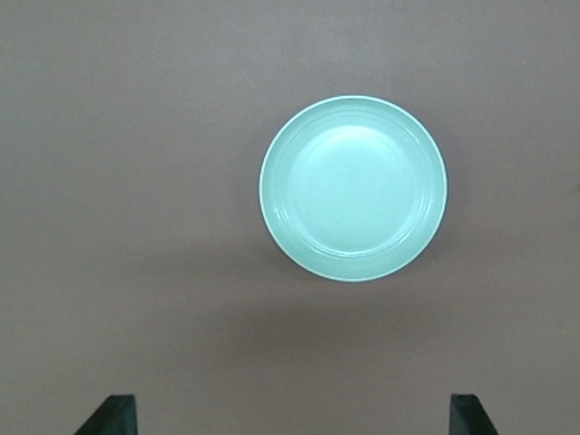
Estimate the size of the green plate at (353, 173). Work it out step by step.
Actual size: about 19.7 cm
Edge pixels: (260, 188), (446, 188)
Size in the image = 446 - 260 = 186 px
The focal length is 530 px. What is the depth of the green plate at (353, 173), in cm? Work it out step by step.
Distance from the camera = focal length * actual size / size in the image = 530 * 19.7 / 186 = 56.1 cm
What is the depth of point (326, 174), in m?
0.576
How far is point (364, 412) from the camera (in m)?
0.622
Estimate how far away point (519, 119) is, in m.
0.578
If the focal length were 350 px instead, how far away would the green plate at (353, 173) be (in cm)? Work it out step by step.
Distance from the camera = focal length * actual size / size in the image = 350 * 19.7 / 186 = 37.1 cm
